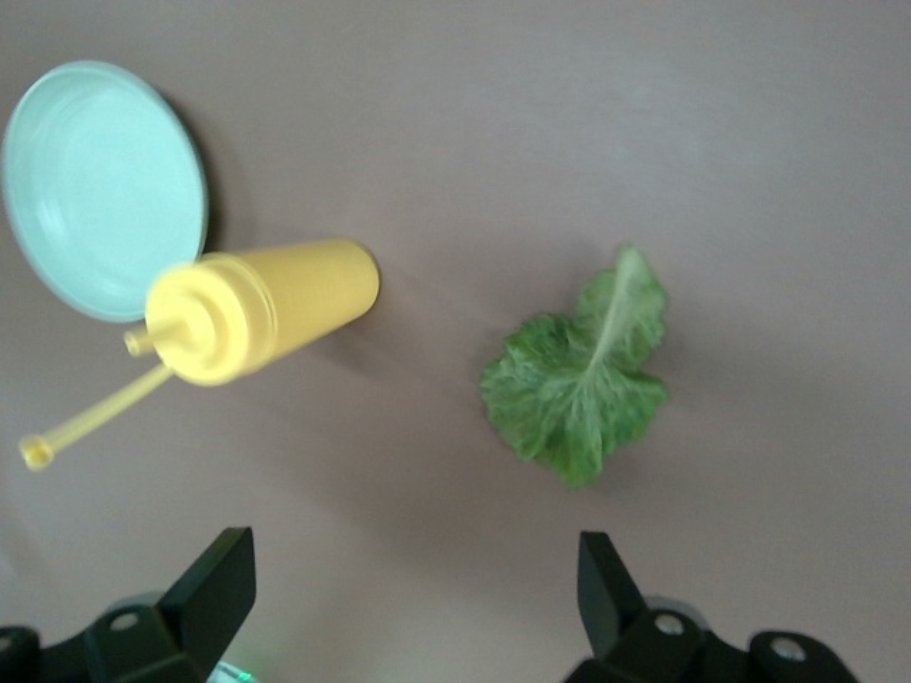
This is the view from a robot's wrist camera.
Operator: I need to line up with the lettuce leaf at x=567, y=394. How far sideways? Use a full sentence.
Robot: I need to move sideways to line up with the lettuce leaf at x=567, y=394, and the move is 8.8 centimetres right.
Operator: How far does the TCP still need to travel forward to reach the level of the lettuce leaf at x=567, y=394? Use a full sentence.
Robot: To be level with the lettuce leaf at x=567, y=394, the gripper must still advance 21.8 centimetres.
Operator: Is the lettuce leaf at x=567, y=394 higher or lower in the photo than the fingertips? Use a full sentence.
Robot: The lettuce leaf at x=567, y=394 is higher in the photo.
